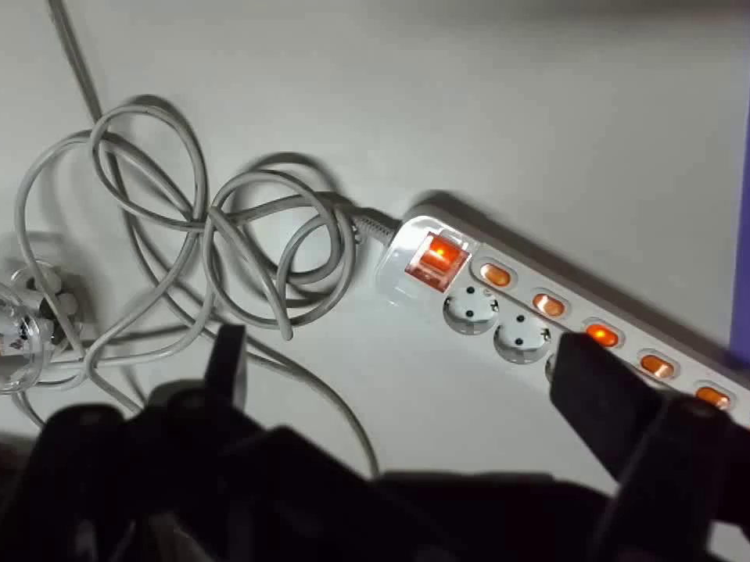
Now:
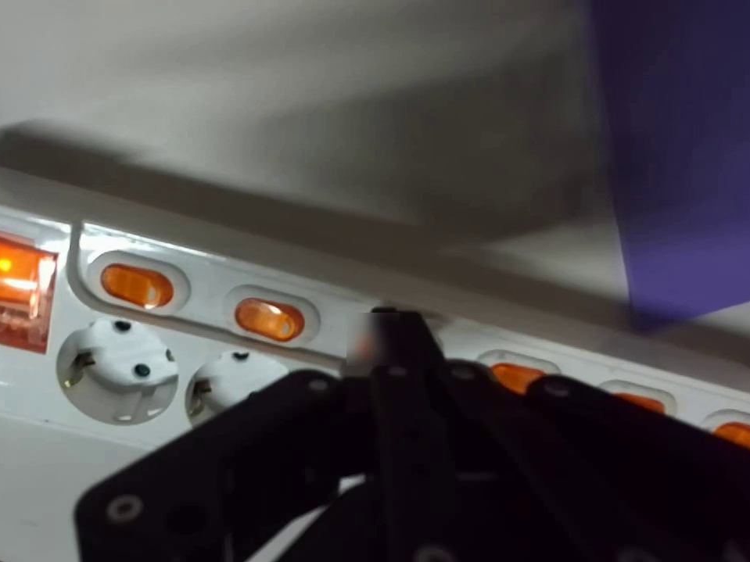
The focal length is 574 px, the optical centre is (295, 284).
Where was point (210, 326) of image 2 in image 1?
[518, 301]
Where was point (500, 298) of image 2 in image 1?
[656, 330]
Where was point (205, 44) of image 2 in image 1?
[548, 177]
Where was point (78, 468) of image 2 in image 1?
[398, 357]
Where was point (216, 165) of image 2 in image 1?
[532, 229]
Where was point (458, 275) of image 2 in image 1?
[637, 312]
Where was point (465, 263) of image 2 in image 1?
[642, 306]
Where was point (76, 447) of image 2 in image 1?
[402, 346]
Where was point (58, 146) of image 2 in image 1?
[462, 204]
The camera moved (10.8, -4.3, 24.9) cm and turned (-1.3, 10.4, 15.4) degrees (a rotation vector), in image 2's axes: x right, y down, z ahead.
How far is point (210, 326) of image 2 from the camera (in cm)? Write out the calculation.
Match in image 1: (518, 301)
Lens distortion: small
Corrected for the turn = (518, 301) rotated by (1.3, -10.4, -15.4) degrees = (401, 244)
Shift in x = 401 - 210 = 191 px
Pixels from centre = 401 - 295 = 106 px
Depth = (focal length × move right - pixels from centre × move ahead) / shift = (574 × 10.8 - 106 × 24.9) / 191 = (6199.2 - 2639.4) / 191 = 3559.8 / 191 = 18.6 cm
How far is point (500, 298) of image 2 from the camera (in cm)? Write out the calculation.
Match in image 1: (656, 330)
Lens distortion: small
Corrected for the turn = (656, 330) rotated by (1.3, -10.4, -15.4) degrees = (523, 238)
Shift in y = 238 - 298 = -60 px
Pixels from centre = 238 - 284 = -46 px
Depth = (focal length × move down - pixels from centre × move ahead) / shift = (574 × (-4.3) - (-46) × 24.9) / (-60) = (-2468.2 - (-1145.4)) / (-60) = -1322.8 / (-60) = 22.0 cm
